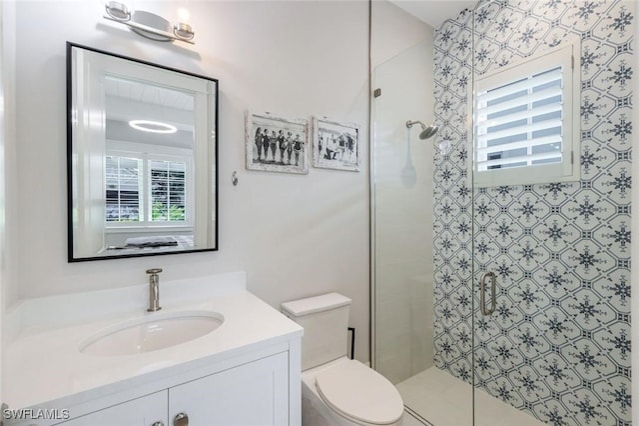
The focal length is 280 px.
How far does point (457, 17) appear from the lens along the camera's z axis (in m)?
2.15

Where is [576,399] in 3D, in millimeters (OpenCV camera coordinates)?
(1409, 1020, 1561)

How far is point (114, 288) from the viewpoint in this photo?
1.18 metres

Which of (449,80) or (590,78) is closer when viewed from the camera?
(590,78)

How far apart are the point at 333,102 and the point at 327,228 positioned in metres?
0.80

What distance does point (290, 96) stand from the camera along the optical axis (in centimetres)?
163

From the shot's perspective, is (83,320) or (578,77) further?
(578,77)

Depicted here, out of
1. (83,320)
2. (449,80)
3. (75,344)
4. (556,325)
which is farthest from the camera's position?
(449,80)

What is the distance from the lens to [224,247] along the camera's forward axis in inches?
56.3

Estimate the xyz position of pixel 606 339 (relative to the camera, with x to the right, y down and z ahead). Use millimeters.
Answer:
(1476, 650, 1465)

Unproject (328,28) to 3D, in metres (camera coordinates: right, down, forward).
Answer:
(0.06, -1.16, 1.79)

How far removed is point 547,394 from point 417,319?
0.79 meters

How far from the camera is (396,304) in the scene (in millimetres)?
2008

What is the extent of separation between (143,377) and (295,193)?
1.10m

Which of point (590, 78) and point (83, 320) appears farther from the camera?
point (590, 78)

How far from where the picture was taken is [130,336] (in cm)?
110

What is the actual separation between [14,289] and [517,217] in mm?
2477

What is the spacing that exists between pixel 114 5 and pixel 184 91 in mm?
369

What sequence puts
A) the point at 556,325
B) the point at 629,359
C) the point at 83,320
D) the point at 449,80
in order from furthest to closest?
the point at 449,80 → the point at 556,325 → the point at 629,359 → the point at 83,320

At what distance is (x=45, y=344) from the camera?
91 centimetres

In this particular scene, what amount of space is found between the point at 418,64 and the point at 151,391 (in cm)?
242

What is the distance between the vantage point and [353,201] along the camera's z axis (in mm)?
1919

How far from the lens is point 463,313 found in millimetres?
2018
